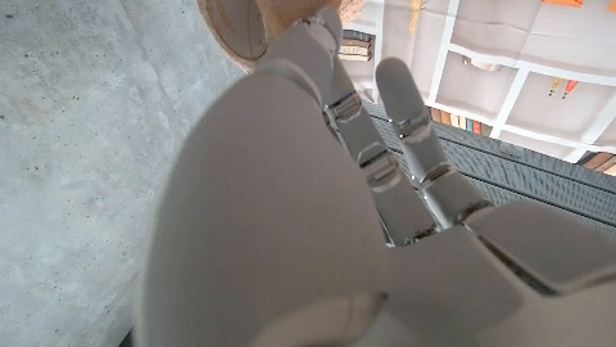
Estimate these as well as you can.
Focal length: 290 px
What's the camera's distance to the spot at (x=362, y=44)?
Maybe 73.3 cm.

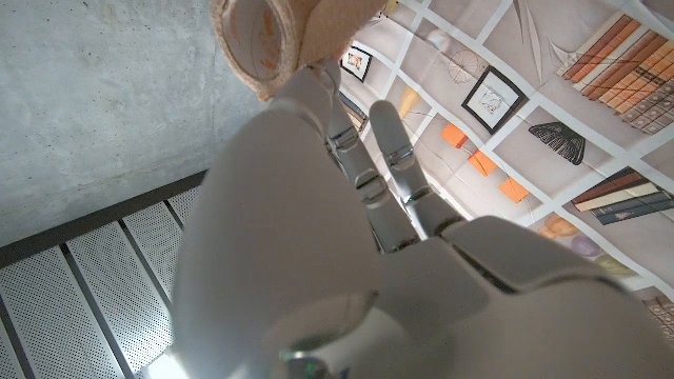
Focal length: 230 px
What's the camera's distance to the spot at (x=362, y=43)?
Maybe 70.0 cm.

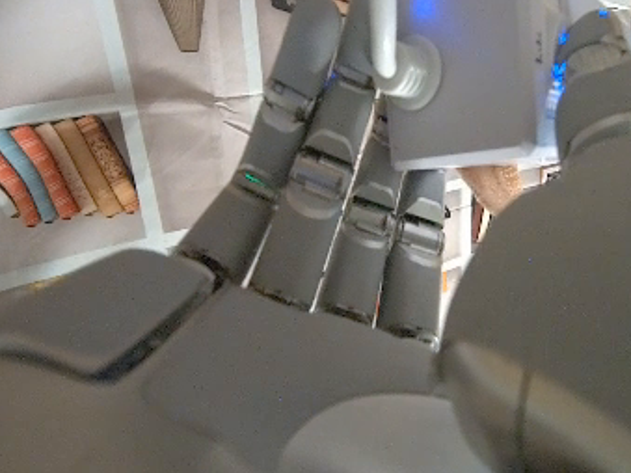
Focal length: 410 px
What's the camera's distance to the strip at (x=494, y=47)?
Maybe 9.8 cm.

